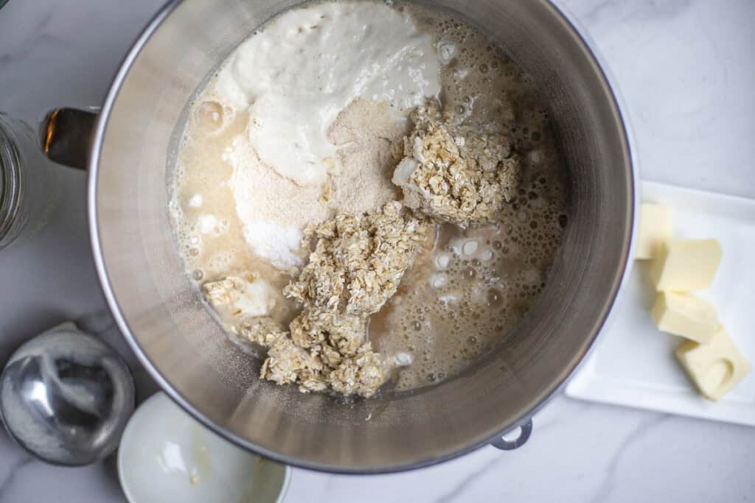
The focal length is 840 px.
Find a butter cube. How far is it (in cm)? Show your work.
Pixel: (714, 364)
Endpoints: (679, 346), (742, 379)
Size in pixels = √((742 − 679)² + (379 − 346)²) = 71 px
Actual size ≈ 3.3 cm
Depth = focal length × actual size ÷ size in pixels = 840 × 3.3 ÷ 71 = 39.0 cm
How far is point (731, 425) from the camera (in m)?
0.409
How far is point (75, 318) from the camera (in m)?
0.389
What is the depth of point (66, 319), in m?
0.390
